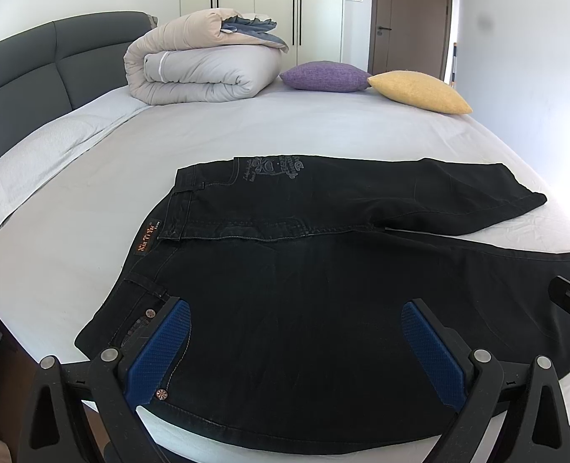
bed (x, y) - (262, 141)
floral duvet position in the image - no floral duvet in this image
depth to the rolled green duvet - can't see any rolled green duvet
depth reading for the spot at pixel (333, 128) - 73.9 centimeters
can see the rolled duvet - yes
